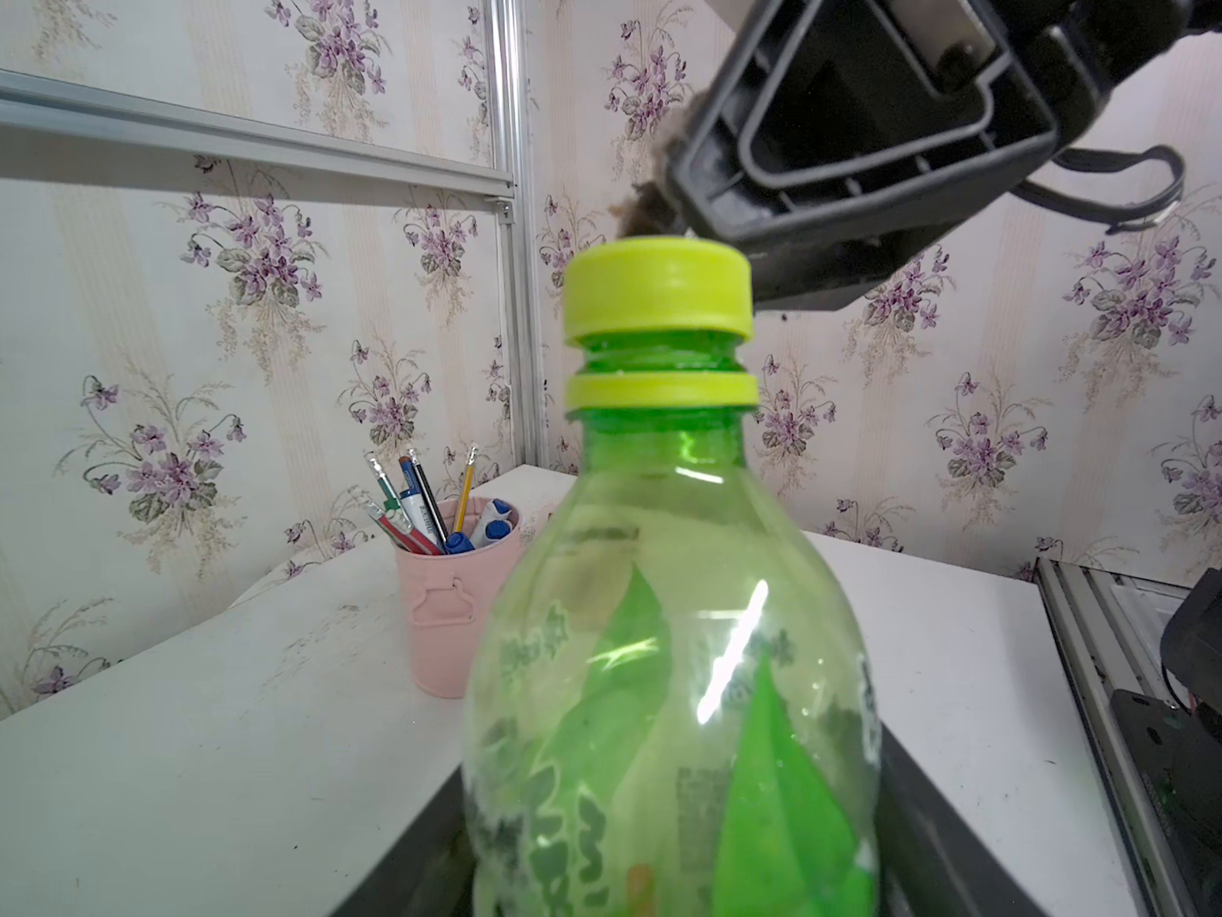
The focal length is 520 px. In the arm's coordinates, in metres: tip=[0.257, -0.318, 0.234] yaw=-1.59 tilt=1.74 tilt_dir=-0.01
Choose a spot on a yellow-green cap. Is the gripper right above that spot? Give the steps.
Yellow-green cap: at (659, 287)
Spot straight below the gripper: (689, 740)
Error right in the image ≈ -0.007 m
Error up in the image ≈ -0.001 m
Image right, in the arm's axes = (cos(yaw), sin(yaw)) = (cos(-1.59), sin(-1.59)) = (-0.019, -1.000)
Image up, in the arm's axes = (-sin(yaw), cos(yaw)) = (1.000, -0.019)
Move = error right × image right + error up × image up = -0.007 × (-0.019, -1.000) + (-0.001) × (1.000, -0.019) = (-0.001, 0.007) m
Goal = tip + move = (0.257, -0.318) + (-0.001, 0.007) = (0.256, -0.311) m
Length of the move = √((-0.001)² + 0.007²) = 0.007 m
Lined up (within 0.02 m)? 0.007 < 0.02, so yes
